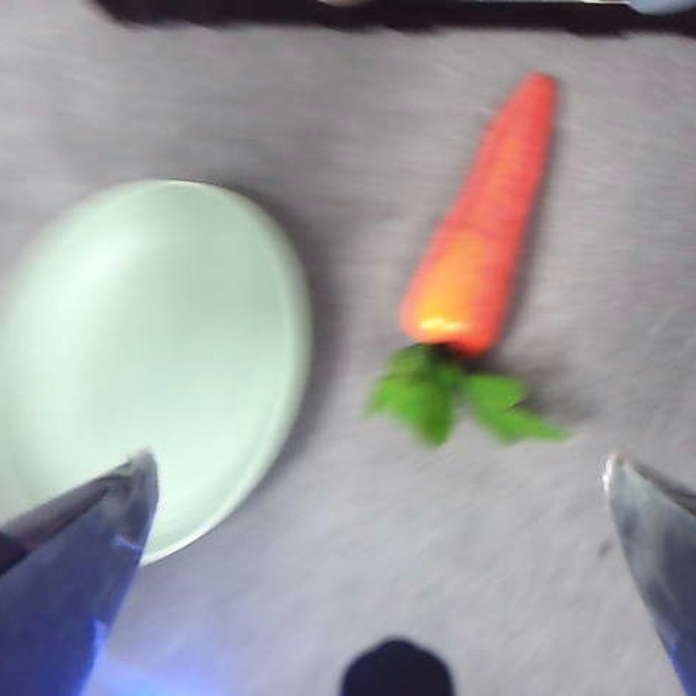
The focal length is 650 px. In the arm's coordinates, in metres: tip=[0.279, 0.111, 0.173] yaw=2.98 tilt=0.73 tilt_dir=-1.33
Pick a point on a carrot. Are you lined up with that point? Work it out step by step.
Carrot: pixel (454, 308)
Spot straight below the gripper: (509, 510)
Error right in the image ≈ -0.012 m
Error up in the image ≈ 0.078 m
Image right, in the arm's axes = (cos(yaw), sin(yaw)) = (cos(2.98), sin(2.98)) = (-0.987, 0.161)
Image up, in the arm's axes = (-sin(yaw), cos(yaw)) = (-0.161, -0.987)
Move = error right · image right + error up · image up = -0.012 · (-0.987, 0.161) + 0.078 · (-0.161, -0.987) = (-0.001, -0.079) m
Goal = tip + move = (0.279, 0.111) + (-0.001, -0.079) = (0.278, 0.032) m
Length of the move = √((-0.001)² + (-0.079)²) = 0.079 m
Lined up (within 0.02 m)? 0.079 ≥ 0.02, so no
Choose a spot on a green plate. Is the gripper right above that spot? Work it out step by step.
Green plate: pixel (151, 326)
Spot straight below the gripper: (509, 510)
Error right in the image ≈ -0.192 m
Error up in the image ≈ 0.100 m
Image right, in the arm's axes = (cos(yaw), sin(yaw)) = (cos(2.98), sin(2.98)) = (-0.987, 0.161)
Image up, in the arm's axes = (-sin(yaw), cos(yaw)) = (-0.161, -0.987)
Move = error right · image right + error up · image up = -0.192 · (-0.987, 0.161) + 0.100 · (-0.161, -0.987) = (0.173, -0.130) m
Goal = tip + move = (0.279, 0.111) + (0.173, -0.130) = (0.452, -0.019) m
Length of the move = √(0.173² + (-0.130)²) = 0.216 m
Lined up (within 0.02 m)? 0.216 ≥ 0.02, so no
